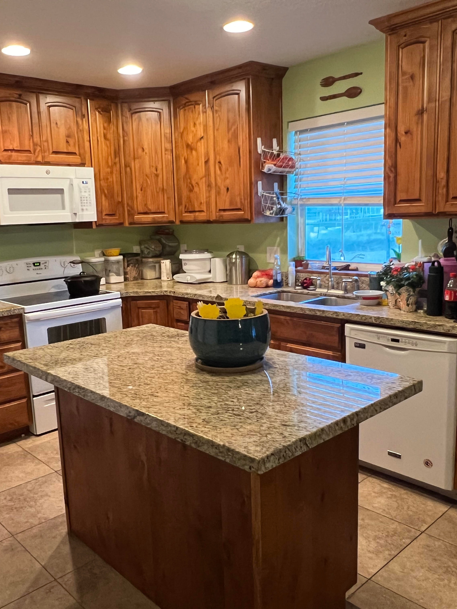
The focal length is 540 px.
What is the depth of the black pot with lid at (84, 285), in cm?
377.3
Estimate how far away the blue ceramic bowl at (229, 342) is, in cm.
168.3
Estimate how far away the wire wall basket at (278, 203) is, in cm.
370.3
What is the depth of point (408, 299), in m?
2.746
